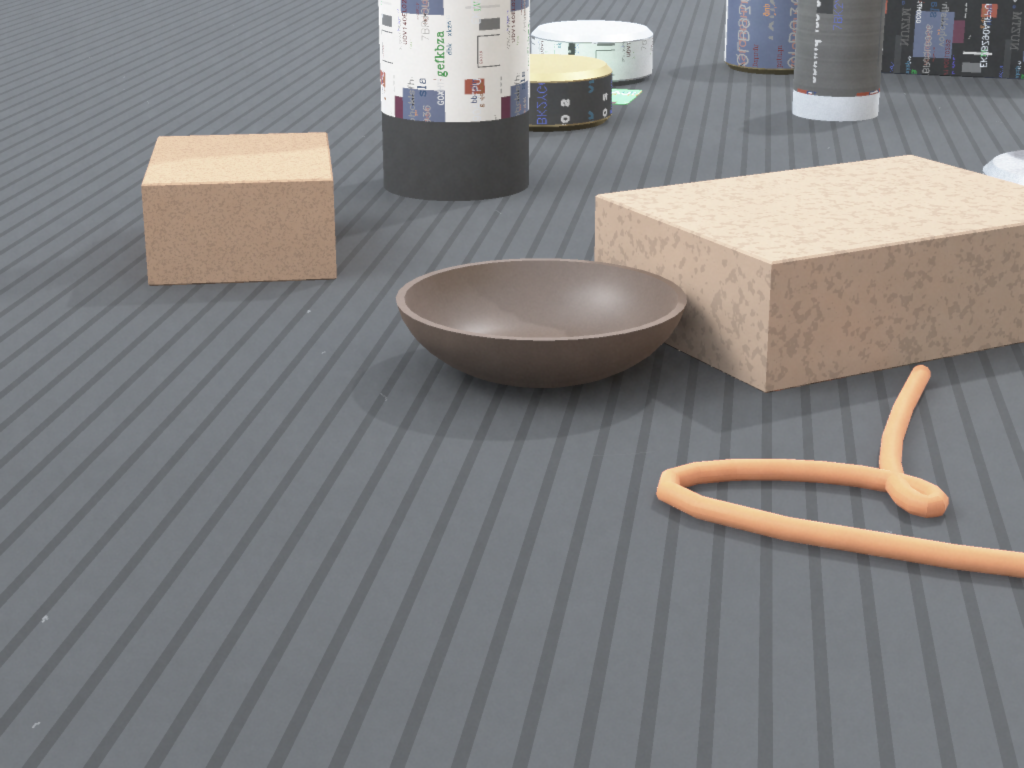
How far away from the viewer does the spot at (x=879, y=552) sit?
=> About 476 millimeters.
How far away from the viewer does the box located at (x=239, y=209) sit?
=> About 727 millimeters.
How far away from the viewer does the bowl located at (x=541, y=313) sit?
=> About 664 millimeters.
How far away from the viewer does the spot at (x=759, y=289) sit?
=> About 598 millimeters.
How far away from the viewer does the can located at (x=601, y=43) sit?
=> About 1187 millimeters.
How far away from the viewer does the spot at (x=696, y=134) sit?
=> About 1041 millimeters.
How far does the camera sit from the spot at (x=396, y=222)?
=> About 838 millimeters.
Compute the depth of the spot at (x=963, y=541) in camera coordinates.
=> About 488 millimeters.
